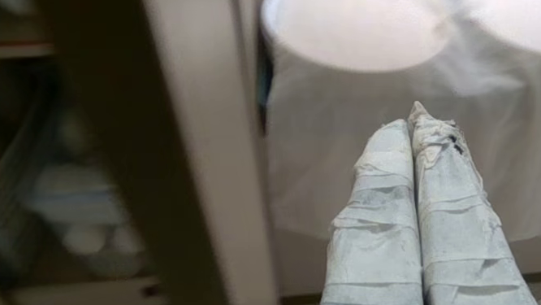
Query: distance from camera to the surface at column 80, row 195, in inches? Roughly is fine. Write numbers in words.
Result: Thirty-one inches
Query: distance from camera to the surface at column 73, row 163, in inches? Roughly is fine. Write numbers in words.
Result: Thirty-three inches
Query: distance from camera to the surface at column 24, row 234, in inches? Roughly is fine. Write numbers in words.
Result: Thirty-eight inches
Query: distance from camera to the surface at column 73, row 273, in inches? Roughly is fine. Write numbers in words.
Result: Thirty-seven inches
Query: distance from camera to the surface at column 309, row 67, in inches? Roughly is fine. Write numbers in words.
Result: Twenty-five inches
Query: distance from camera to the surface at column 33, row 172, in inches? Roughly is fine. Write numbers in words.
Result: Thirty-three inches
